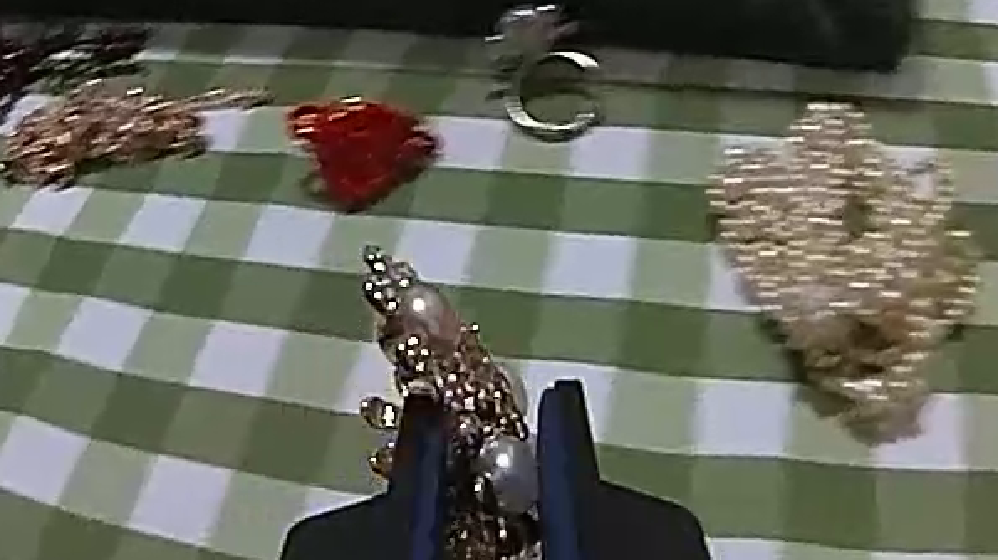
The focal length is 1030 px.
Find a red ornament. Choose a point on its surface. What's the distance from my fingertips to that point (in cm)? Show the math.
Where the fingertips would meet: pixel (493, 457), depth: about 12.9 cm
Red ornament: pixel (366, 145), depth: about 19.6 cm
Ahead = object depth - fingertip depth = 19.6 - 12.9 = 6.7 cm
Right of the fingertips: about -2.4 cm
Down from the fingertips: about -4.2 cm
Straight-line distance = sqrt(ahead^2 + right^2 + down^2) = sqrt(6.7^2 + (-2.4)^2 + (-4.2)^2) = 8.3 cm
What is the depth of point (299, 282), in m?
0.185
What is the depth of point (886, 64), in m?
0.204
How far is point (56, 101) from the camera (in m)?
0.235
